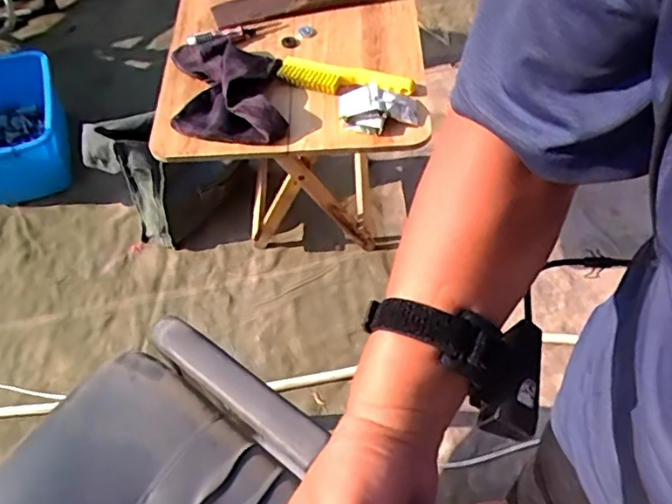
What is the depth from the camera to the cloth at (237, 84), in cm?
103.9
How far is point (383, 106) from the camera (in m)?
0.971
